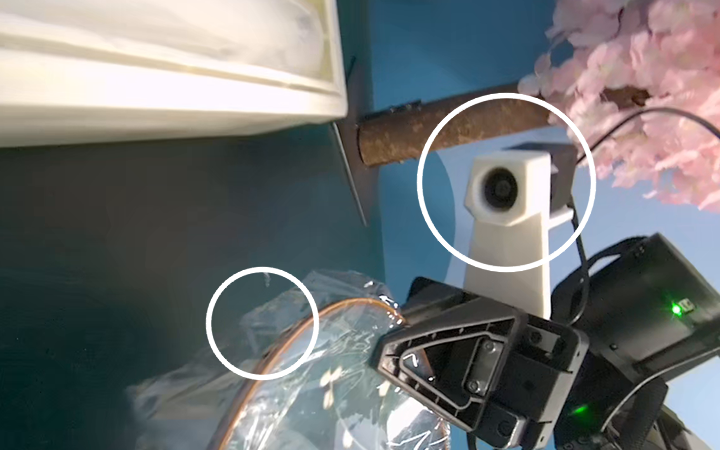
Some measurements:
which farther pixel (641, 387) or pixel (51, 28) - pixel (641, 387)
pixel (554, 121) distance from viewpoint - 520 millimetres
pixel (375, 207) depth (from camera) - 626 millimetres
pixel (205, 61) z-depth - 169 millimetres
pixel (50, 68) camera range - 105 millimetres
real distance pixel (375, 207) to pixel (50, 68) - 530 millimetres
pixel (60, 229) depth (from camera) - 169 millimetres
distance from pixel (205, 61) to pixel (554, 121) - 438 millimetres
